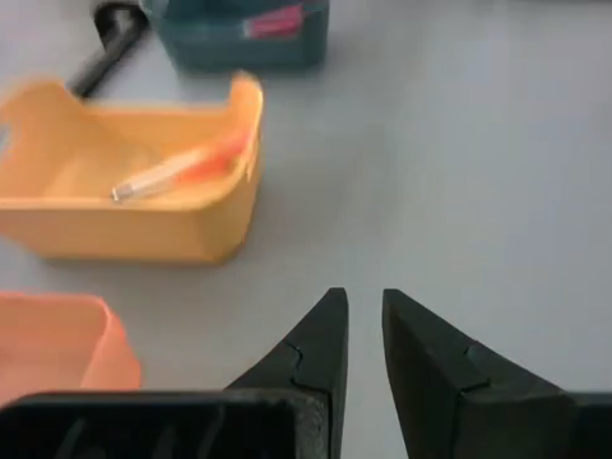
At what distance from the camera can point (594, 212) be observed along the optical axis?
12.75 inches

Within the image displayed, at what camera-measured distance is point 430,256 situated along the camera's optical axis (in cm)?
30.6

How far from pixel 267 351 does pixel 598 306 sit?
8.96 inches

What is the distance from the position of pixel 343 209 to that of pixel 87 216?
18.4 centimetres

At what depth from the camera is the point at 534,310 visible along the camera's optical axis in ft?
0.895

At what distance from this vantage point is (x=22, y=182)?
0.337m

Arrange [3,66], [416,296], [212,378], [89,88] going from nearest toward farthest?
[212,378] < [416,296] < [89,88] < [3,66]

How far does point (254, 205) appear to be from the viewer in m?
0.349

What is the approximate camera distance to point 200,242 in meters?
0.282

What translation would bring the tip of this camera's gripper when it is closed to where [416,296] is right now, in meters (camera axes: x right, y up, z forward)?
(0.062, -0.027, 0.177)

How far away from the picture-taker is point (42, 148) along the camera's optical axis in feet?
1.168

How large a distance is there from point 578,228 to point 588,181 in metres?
0.061

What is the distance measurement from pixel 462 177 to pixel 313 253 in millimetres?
152

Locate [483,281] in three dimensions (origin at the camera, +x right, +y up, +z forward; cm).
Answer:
(12.8, -3.7, 29.0)

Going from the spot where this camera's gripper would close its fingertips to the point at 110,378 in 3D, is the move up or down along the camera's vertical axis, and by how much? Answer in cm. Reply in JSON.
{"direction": "down", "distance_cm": 5.6}

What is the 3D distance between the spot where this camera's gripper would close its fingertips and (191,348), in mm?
195

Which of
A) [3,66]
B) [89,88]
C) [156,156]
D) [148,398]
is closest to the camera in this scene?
[148,398]

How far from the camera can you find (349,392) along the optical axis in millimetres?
247

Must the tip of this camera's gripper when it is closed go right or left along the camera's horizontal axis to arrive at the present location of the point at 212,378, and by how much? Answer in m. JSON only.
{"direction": "left", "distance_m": 0.074}

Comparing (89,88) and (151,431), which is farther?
(89,88)

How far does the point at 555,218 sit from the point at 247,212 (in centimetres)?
24.4

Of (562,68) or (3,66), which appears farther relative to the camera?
(3,66)

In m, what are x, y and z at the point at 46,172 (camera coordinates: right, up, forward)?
(-0.219, 0.048, 0.359)

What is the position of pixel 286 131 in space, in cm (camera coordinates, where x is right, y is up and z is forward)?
(-1.9, 9.6, 40.9)

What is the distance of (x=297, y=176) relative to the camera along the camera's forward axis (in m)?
0.369

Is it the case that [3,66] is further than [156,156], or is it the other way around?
[3,66]

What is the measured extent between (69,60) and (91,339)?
8.194ft
